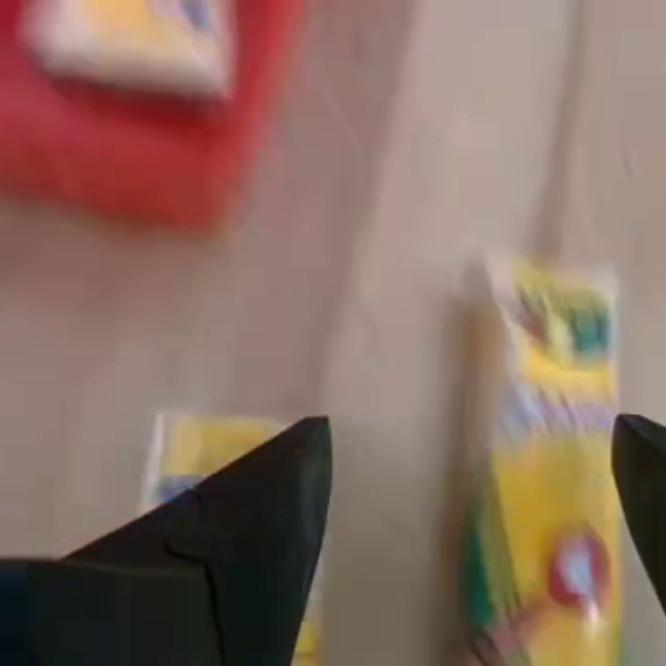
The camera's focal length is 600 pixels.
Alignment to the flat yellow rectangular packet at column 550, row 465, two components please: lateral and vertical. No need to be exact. 15 millimeters right and 7 millimeters down
